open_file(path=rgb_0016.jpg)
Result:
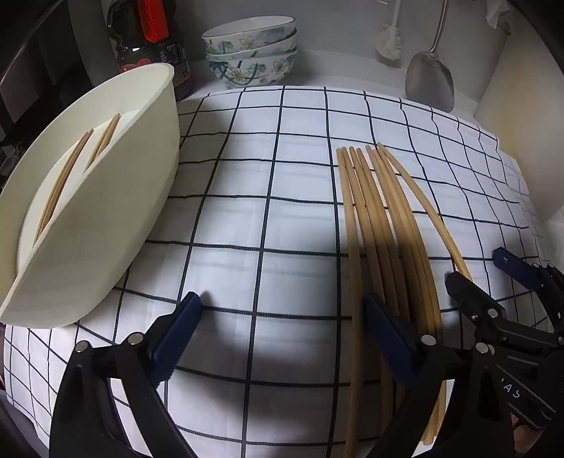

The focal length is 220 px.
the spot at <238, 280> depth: 4.8 in
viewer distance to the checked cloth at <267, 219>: 5.6 in
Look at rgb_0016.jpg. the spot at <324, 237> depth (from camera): 5.4 in
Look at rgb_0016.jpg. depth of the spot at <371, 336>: 4.2 in
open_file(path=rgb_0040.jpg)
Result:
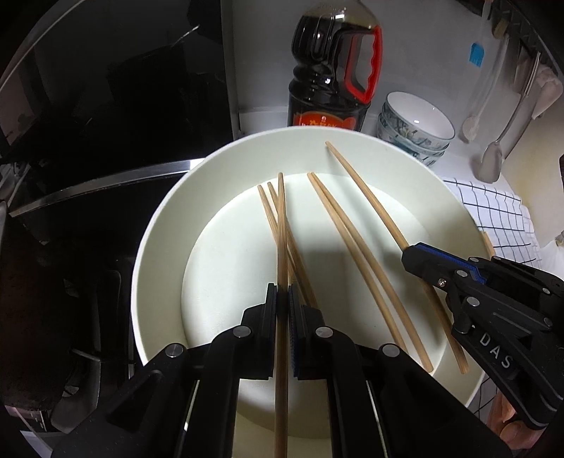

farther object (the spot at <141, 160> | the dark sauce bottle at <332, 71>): the spot at <141, 160>
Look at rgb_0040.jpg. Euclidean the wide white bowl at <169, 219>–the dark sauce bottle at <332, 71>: 8.0 in
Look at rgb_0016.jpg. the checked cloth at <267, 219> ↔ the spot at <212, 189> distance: 2.0 in
